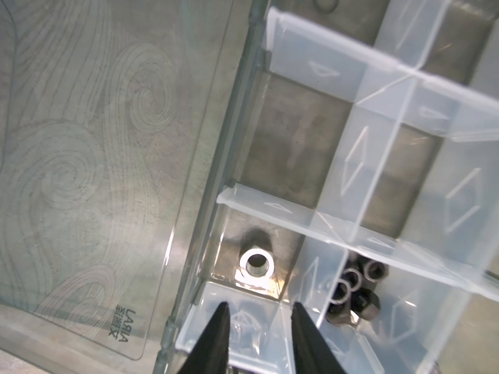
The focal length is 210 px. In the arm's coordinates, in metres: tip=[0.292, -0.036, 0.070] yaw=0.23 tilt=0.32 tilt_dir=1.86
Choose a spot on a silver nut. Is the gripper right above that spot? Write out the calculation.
Silver nut: at (255, 262)
Going straight down, the gripper lands at: (260, 258)
Error right in the image ≈ -0.004 m
Error up in the image ≈ -0.007 m
Image right, in the arm's axes = (cos(yaw), sin(yaw)) = (cos(0.23), sin(0.23)) = (0.974, 0.228)
Image up, in the arm's axes = (-sin(yaw), cos(yaw)) = (-0.228, 0.974)
Move = error right * image right + error up * image up = -0.004 * (0.974, 0.228) + (-0.007) * (-0.228, 0.974) = (-0.002, -0.008) m
Goal = tip + move = (0.292, -0.036) + (-0.002, -0.008) = (0.290, -0.044) m
Length of the move = sqrt((-0.002)^2 + (-0.008)^2) = 0.008 m
Lined up (within 0.02 m)? 0.008 < 0.02, so yes
